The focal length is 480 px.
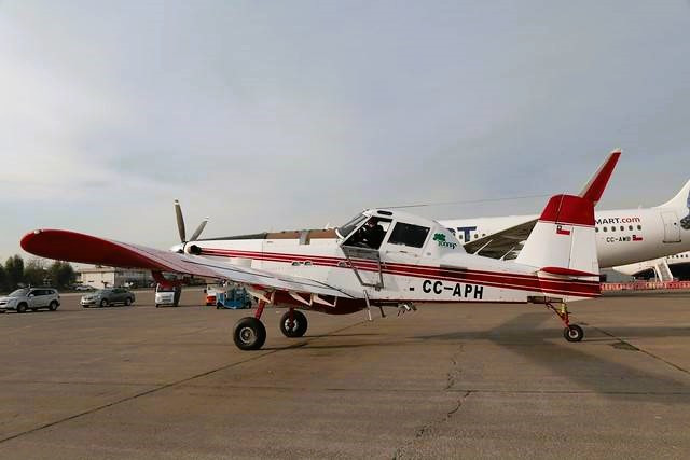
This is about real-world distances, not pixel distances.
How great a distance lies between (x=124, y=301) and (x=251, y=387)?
3643cm

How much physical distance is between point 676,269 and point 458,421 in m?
85.4

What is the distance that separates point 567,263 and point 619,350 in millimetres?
2037

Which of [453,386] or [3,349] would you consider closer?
[453,386]

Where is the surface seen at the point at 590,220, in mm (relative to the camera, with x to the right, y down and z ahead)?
(5450, -216, 10703)

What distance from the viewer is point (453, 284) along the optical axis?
10578 millimetres

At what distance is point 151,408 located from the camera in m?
5.79

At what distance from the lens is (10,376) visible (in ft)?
26.6

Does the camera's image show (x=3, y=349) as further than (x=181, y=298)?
No

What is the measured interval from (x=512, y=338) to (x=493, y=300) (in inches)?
77.2

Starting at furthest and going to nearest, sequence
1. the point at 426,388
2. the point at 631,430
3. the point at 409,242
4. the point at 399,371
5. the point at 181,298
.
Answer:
1. the point at 181,298
2. the point at 409,242
3. the point at 399,371
4. the point at 426,388
5. the point at 631,430

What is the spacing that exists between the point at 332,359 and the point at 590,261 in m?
6.05

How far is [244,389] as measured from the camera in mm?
6746

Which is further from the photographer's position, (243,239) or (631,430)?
(243,239)

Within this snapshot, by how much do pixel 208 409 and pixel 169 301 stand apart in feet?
98.7

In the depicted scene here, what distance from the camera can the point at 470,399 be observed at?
5.98m

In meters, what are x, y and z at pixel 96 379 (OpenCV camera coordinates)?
(-3.97, 2.39, 7.69)

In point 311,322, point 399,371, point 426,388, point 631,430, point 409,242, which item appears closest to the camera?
point 631,430

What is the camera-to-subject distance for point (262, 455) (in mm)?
4148

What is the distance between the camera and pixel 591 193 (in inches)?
423

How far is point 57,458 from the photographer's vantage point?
163 inches

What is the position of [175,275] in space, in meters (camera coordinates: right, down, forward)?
(-3.42, 0.91, 9.70)

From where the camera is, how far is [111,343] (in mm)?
12500
